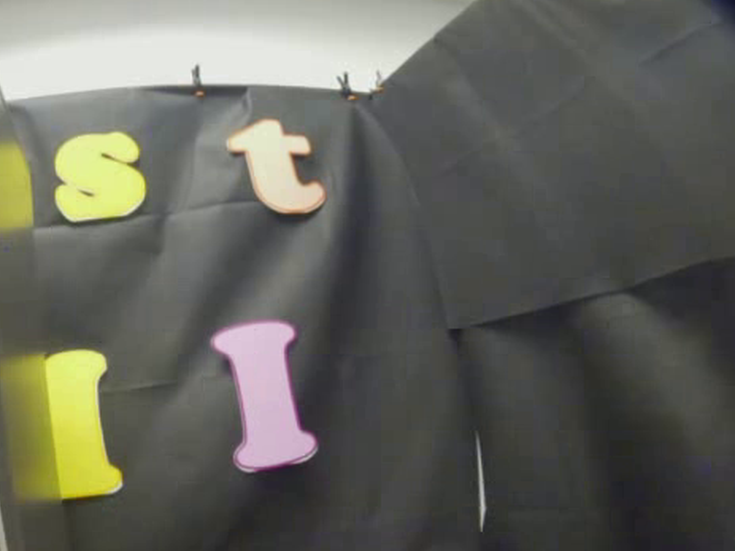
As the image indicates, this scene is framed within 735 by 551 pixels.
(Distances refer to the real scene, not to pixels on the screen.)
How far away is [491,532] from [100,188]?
0.52m

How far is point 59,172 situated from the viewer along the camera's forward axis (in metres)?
0.41

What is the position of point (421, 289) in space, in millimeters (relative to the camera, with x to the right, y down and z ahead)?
(53, 13, 494)

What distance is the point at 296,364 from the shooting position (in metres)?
0.41

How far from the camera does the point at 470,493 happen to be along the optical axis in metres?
0.45

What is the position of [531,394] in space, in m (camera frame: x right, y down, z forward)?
(0.153, 0.104, 0.431)

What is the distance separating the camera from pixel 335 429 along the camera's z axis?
40.7 cm

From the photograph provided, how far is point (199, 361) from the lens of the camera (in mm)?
383

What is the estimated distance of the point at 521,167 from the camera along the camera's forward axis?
0.45m

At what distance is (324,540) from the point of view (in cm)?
37.4

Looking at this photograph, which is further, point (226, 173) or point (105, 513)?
point (226, 173)

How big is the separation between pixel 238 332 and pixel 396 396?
6.05 inches

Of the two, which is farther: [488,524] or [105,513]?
[488,524]

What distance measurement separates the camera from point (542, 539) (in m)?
0.39

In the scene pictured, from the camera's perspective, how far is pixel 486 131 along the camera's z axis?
475mm

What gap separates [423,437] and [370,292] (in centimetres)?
15.2

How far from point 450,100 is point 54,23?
674 millimetres

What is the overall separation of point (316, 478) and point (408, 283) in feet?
0.72

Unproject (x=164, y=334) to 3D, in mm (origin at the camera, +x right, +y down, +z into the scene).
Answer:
(-164, 53, 383)

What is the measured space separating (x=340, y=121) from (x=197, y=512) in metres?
0.46
